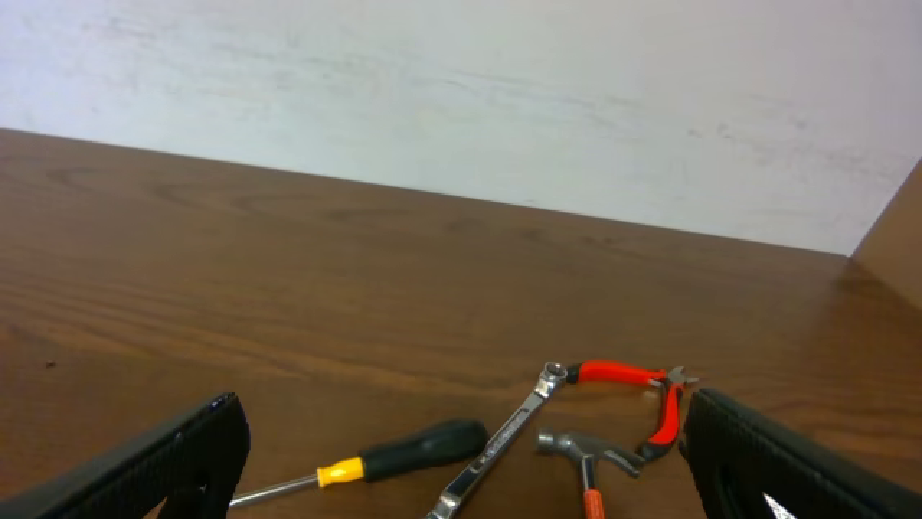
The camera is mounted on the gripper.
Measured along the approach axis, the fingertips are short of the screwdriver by thirteen centimetres.
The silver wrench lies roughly twenty-five centimetres from the fingertips.
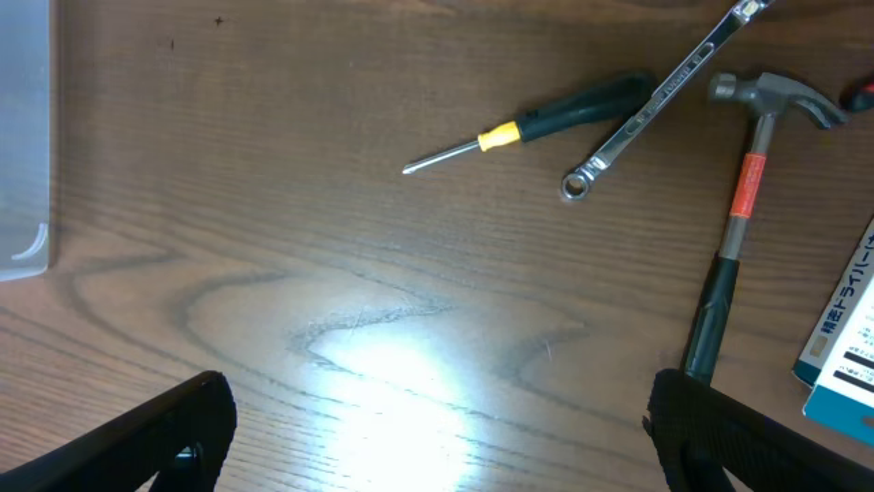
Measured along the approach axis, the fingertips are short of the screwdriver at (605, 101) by nineteen centimetres.
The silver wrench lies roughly twenty-three centimetres from the fingertips.
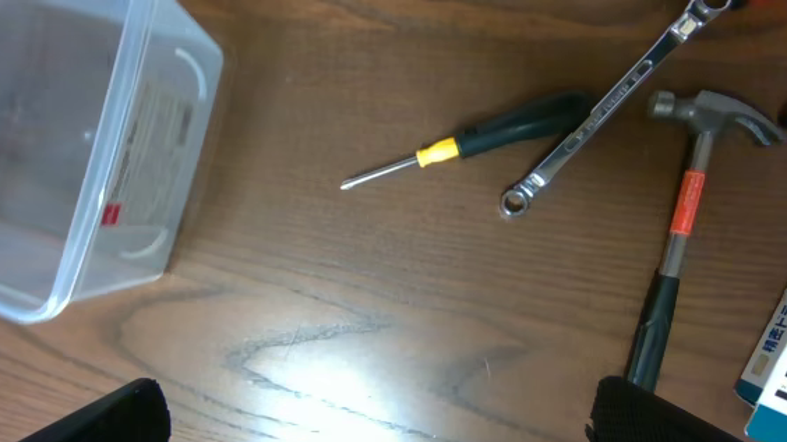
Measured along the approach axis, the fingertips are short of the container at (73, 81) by twenty-six centimetres.
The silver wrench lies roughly twenty-seven centimetres from the fingertips.
